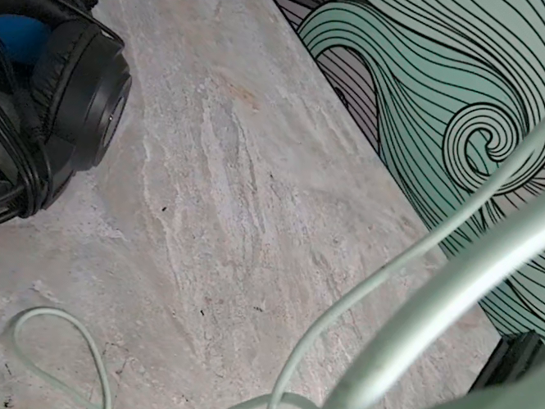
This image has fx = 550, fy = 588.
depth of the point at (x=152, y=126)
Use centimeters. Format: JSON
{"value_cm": 54.2}
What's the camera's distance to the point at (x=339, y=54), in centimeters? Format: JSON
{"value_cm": 80.8}
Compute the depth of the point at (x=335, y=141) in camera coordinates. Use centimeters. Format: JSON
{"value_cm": 69.5}
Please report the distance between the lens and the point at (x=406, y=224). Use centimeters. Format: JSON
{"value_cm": 69.9}
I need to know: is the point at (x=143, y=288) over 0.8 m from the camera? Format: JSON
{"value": false}
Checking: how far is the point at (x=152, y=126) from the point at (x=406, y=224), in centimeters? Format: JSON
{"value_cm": 33.3}
